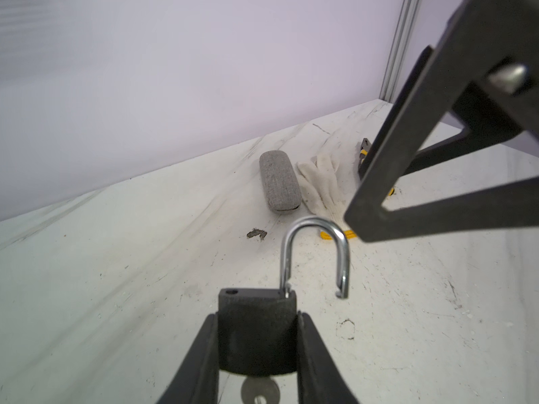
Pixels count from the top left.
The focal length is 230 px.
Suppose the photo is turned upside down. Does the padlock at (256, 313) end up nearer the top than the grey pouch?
Yes

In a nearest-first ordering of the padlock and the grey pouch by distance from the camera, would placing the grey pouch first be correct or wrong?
Wrong

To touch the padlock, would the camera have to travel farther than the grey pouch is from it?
No

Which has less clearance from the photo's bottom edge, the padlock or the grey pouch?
The padlock

